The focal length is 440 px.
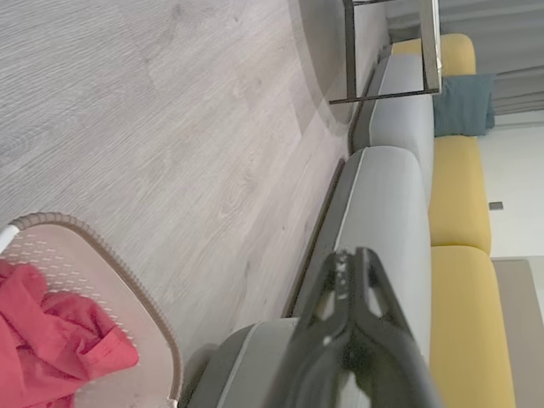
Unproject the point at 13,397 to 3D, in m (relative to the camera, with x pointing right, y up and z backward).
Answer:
(-0.240, -0.183, -0.451)

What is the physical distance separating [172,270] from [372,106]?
160.3 centimetres

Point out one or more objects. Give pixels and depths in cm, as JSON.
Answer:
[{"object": "basket", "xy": [148, 326], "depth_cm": 55.4}]

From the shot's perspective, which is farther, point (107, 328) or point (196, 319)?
point (196, 319)

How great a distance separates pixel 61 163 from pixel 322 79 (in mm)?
1240

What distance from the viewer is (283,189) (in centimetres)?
127.2

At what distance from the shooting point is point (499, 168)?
327.3cm

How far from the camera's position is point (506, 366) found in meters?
1.529

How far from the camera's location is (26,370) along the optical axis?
48.4cm

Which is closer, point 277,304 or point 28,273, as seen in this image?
point 28,273

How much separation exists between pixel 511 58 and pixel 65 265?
13.475 feet

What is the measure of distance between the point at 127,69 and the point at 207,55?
25.2 centimetres

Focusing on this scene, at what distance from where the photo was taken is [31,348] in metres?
0.489

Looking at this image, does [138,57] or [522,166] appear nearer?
[138,57]

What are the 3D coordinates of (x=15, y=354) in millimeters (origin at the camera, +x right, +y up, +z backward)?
(-242, -144, -460)

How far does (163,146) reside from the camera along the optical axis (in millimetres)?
805

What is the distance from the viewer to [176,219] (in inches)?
32.55

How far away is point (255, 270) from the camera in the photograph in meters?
1.079
